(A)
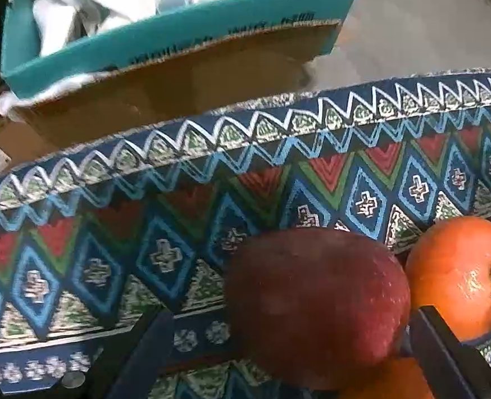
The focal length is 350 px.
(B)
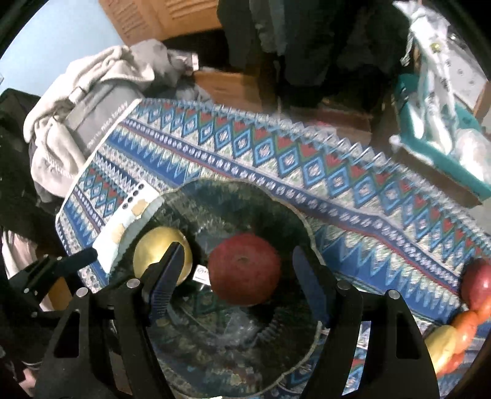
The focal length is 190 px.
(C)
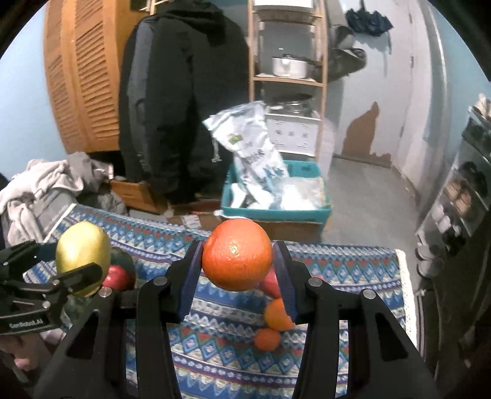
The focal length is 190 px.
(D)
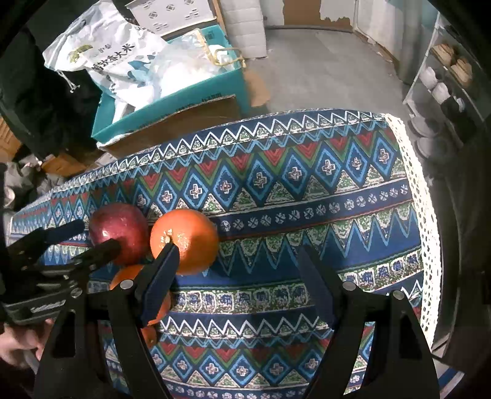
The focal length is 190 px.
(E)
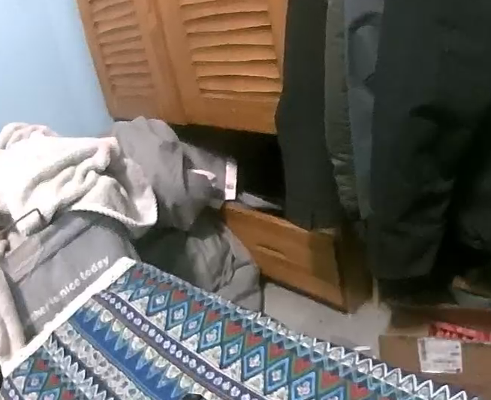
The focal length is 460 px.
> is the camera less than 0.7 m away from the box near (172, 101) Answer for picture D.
Yes
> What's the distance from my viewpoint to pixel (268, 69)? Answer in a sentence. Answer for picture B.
In camera coordinates, pixel (268, 69) has a depth of 0.564 m.
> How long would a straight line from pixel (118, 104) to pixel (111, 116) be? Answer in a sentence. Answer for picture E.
The distance separating pixel (118, 104) and pixel (111, 116) is roughly 0.080 m.
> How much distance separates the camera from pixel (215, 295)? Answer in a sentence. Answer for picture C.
The estimated depth of pixel (215, 295) from the camera is 0.353 m.
